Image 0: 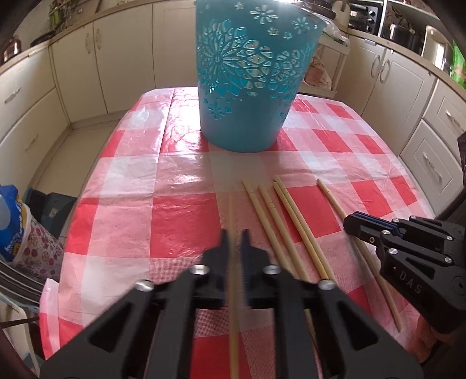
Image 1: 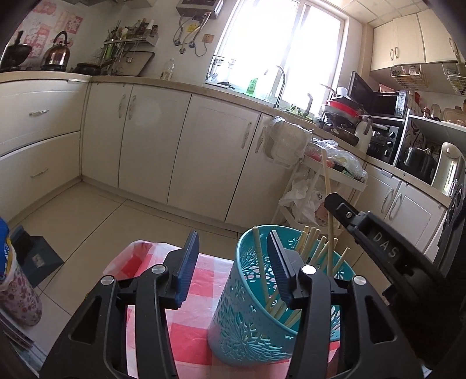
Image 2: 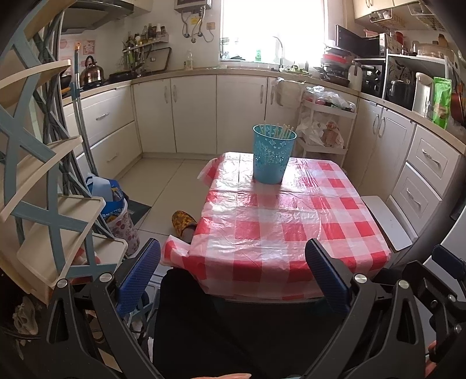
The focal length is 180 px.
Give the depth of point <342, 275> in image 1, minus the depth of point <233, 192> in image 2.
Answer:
-366 mm
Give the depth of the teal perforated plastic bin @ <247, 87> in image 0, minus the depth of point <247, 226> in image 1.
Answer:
-970 mm
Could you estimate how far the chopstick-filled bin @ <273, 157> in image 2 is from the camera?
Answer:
494 mm
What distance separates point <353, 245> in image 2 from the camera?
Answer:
348 mm
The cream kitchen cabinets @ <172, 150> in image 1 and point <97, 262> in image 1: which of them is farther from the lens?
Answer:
the cream kitchen cabinets @ <172, 150> in image 1
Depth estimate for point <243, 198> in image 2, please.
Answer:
491 mm
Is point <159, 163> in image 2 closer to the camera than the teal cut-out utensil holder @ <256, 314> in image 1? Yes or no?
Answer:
no
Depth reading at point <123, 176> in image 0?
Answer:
154 mm
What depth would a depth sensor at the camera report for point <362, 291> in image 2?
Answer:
54 mm
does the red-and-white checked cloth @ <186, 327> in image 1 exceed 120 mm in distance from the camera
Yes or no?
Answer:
yes
